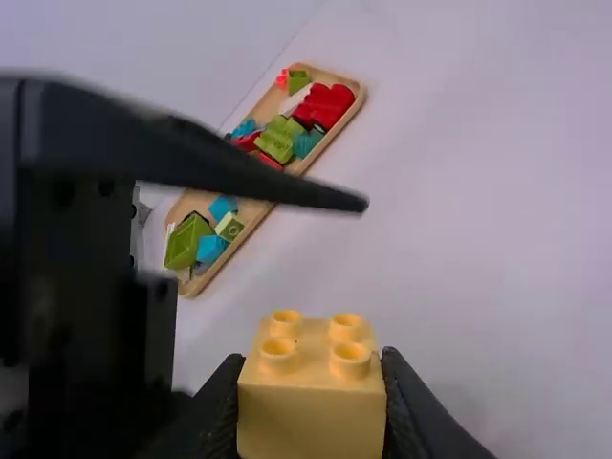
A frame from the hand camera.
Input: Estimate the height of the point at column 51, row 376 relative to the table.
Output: 8.5 inches.
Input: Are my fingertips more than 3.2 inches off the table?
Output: Yep.
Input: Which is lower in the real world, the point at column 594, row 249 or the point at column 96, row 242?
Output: The point at column 594, row 249.
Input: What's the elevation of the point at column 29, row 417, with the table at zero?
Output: 8.4 inches.
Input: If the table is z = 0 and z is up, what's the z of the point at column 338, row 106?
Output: 0.8 inches.
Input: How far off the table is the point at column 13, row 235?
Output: 9.6 inches.
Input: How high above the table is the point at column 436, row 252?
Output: 0.0 inches.
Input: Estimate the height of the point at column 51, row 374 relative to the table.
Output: 8.5 inches.
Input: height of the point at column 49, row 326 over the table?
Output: 8.8 inches.
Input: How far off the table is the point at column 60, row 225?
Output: 9.3 inches.
